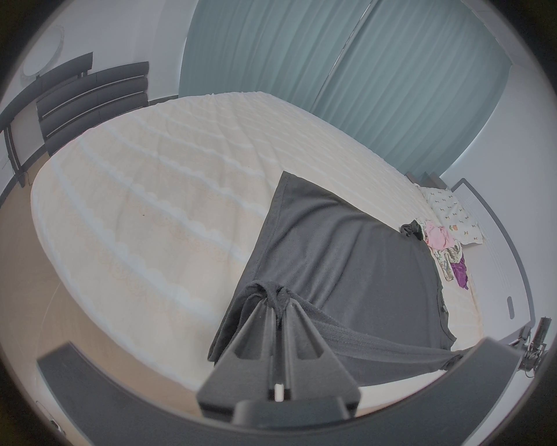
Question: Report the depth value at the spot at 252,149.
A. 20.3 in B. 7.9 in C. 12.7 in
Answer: C. 12.7 in

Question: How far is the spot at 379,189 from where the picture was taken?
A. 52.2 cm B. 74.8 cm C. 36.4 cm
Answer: A. 52.2 cm

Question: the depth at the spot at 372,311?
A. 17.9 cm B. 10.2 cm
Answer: A. 17.9 cm

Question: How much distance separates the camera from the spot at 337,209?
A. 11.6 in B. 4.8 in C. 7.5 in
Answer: A. 11.6 in

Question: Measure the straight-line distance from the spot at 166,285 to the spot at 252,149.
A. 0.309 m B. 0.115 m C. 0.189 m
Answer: A. 0.309 m

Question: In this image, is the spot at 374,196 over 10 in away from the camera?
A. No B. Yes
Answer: B. Yes

